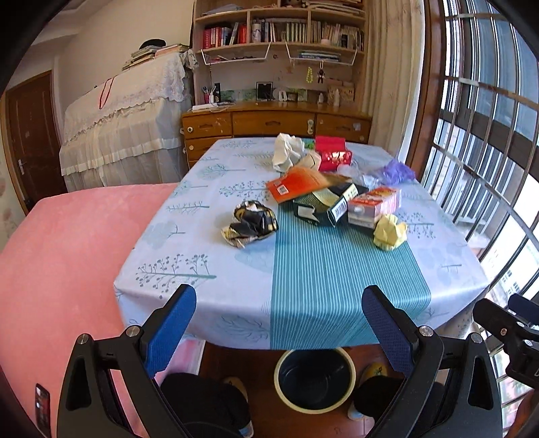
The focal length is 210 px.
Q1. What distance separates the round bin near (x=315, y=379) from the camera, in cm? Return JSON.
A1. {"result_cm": 62.3}

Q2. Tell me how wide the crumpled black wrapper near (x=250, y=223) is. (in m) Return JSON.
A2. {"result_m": 0.055}

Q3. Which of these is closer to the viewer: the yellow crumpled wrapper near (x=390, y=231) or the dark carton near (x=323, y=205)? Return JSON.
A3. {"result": "yellow crumpled wrapper"}

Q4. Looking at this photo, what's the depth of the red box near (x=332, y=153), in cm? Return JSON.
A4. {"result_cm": 47.1}

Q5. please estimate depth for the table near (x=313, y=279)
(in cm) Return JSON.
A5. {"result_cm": 25.5}

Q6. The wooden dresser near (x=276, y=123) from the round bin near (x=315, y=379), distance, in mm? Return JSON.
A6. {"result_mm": 1288}

